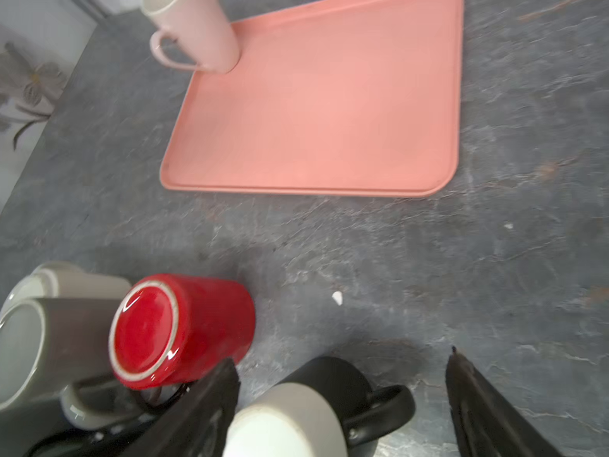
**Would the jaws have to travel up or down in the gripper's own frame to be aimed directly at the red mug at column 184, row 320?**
Down

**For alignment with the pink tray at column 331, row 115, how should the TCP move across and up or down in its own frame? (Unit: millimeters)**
Left 6 millimeters and up 55 millimeters

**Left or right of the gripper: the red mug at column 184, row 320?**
Left

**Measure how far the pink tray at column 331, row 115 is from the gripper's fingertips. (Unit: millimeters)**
~278 millimeters

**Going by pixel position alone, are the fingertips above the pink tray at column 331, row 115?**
No

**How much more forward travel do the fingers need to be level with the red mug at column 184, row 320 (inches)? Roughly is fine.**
~3 inches

